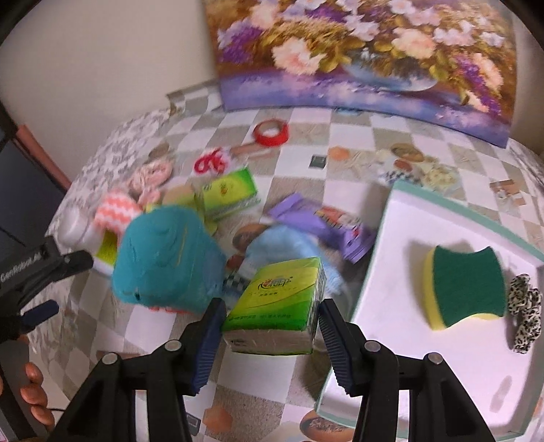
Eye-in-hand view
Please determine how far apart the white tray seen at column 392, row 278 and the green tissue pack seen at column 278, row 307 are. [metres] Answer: around 0.139 m
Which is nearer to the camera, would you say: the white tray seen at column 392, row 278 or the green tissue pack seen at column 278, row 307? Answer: the green tissue pack
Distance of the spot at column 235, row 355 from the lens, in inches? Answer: around 6.9 in
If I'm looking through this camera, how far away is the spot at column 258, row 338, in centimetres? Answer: around 9.4 cm
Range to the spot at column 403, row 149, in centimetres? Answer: around 27.0 cm
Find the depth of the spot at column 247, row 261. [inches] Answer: around 7.9 in
